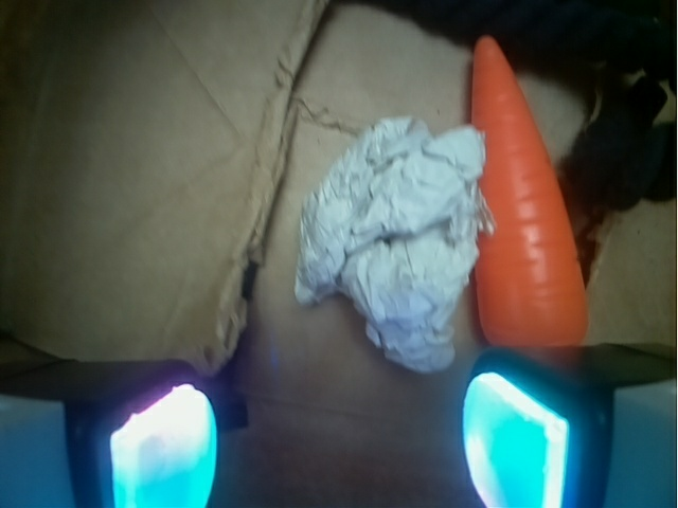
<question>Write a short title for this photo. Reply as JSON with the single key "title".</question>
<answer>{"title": "Odds and Ends on Cardboard"}</answer>
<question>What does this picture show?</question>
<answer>A crumpled piece of white paper lies beside an orange toy carrot on brown cardboard, with two glowing gripper fingertips at the bottom and dark rope-like material at the upper right.</answer>
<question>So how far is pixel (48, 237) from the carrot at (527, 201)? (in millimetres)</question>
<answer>149</answer>
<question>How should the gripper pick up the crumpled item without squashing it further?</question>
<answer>Grip it lightly and lift slowly.</answer>
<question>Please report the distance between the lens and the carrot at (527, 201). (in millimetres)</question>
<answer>92</answer>
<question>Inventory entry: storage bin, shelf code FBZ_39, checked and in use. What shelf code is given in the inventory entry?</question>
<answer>FBZ_39</answer>
